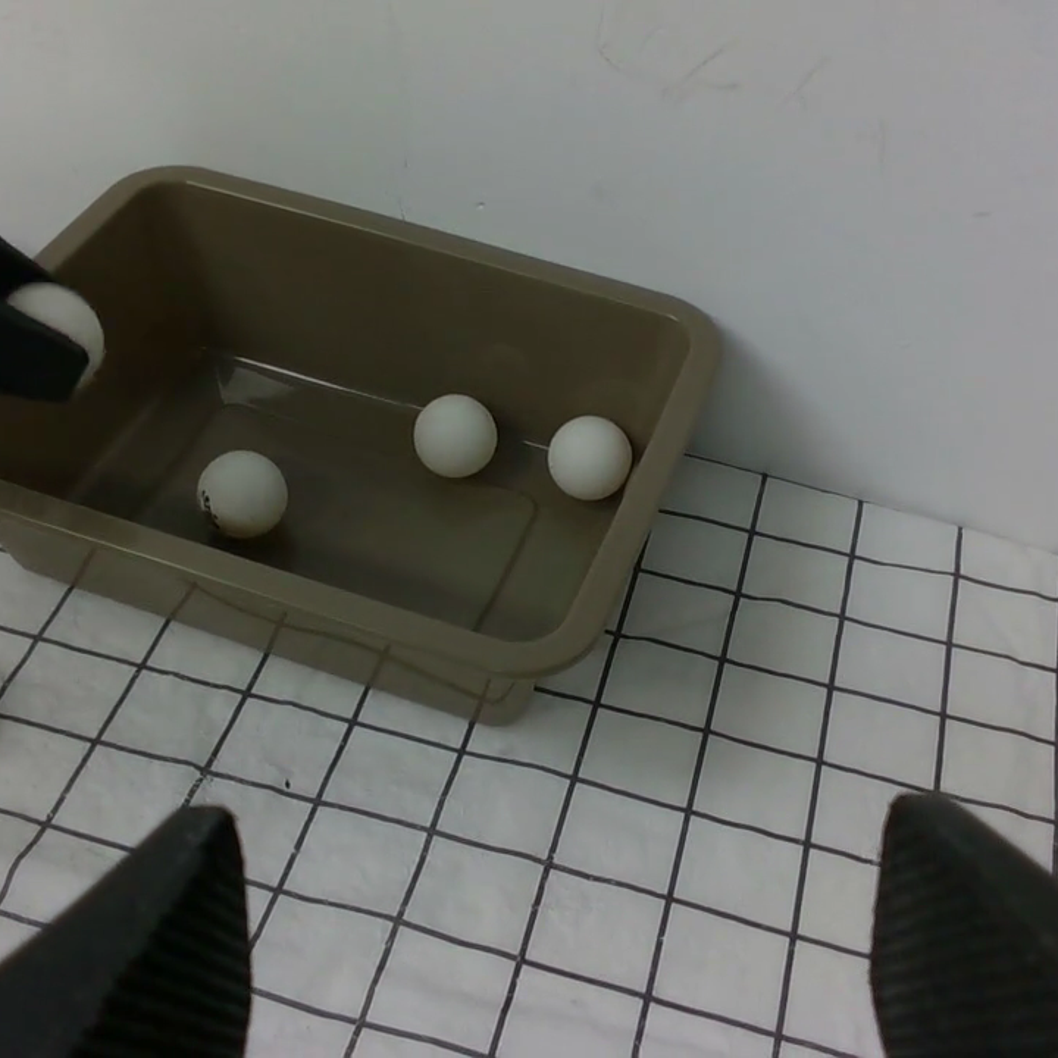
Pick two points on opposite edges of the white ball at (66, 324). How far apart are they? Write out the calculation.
True size: about 3.8 cm
Endpoints: (32, 283), (99, 365)
Apparent size = sqrt((99 - 32)^2 + (365 - 283)^2) = 106 px
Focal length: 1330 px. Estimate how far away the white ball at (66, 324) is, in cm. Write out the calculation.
Distance = focal length * true size / apparent size = 1330 * 3.8 / 106 = 47.7 cm
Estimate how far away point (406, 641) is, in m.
0.479
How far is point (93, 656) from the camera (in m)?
0.579
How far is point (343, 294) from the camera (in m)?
0.658
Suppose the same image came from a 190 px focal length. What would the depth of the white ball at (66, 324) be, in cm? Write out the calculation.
Distance = focal length * true size / apparent size = 190 * 3.8 / 106 = 6.8 cm
